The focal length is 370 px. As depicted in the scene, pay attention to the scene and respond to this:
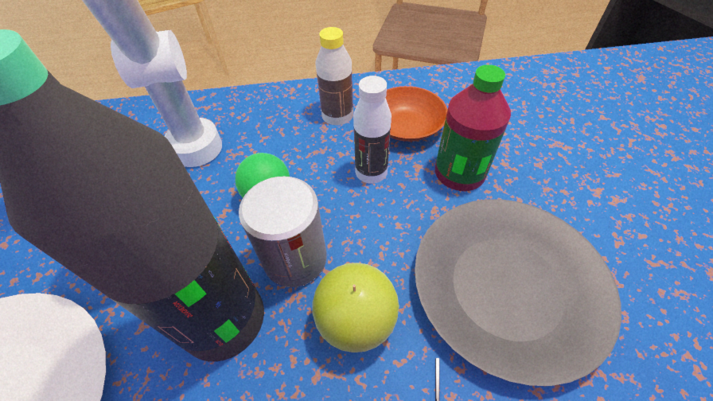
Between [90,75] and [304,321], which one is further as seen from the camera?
[90,75]

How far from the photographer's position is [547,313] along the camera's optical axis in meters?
0.389

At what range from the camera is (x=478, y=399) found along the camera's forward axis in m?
0.347

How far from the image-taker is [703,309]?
1.286 feet

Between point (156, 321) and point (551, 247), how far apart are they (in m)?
0.403

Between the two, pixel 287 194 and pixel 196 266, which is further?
pixel 287 194

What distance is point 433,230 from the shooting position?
42.9 cm

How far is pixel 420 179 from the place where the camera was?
50.5cm

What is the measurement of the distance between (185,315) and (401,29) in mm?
1625

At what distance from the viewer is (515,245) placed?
437mm

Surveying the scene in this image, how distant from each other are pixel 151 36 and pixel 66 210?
0.283 metres

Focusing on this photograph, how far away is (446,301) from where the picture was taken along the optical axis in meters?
0.394

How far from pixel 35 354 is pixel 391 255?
14.96 inches

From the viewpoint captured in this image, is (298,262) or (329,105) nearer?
(298,262)

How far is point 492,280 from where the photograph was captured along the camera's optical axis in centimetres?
41.2

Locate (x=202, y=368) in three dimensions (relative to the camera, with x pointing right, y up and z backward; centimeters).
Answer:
(-15.2, -16.6, -36.8)

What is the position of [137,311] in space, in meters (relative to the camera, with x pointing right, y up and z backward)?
(-0.152, -0.077, -0.259)
